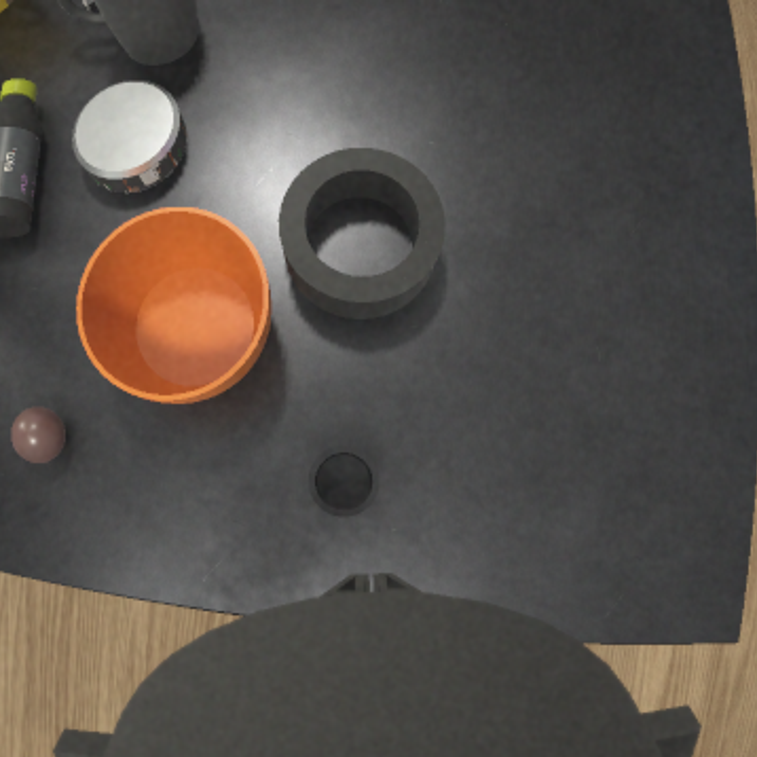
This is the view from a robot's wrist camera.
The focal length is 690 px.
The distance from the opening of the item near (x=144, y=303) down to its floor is 7.3 centimetres.
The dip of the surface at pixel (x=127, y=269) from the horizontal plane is 78 degrees.
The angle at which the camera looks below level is 81 degrees.
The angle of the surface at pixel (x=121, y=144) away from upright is 90 degrees.
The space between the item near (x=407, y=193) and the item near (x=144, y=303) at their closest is 1.8 centimetres.
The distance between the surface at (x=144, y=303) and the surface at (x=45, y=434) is 11.8 centimetres.
